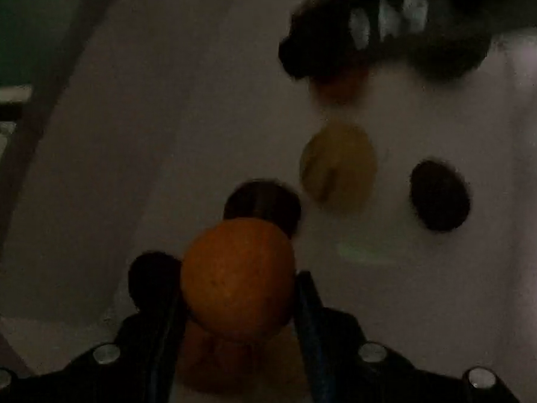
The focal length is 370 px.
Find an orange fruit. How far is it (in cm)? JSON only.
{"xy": [238, 268], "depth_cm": 10.2}
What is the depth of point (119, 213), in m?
0.188
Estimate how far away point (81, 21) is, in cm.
14.1
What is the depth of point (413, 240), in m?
0.196
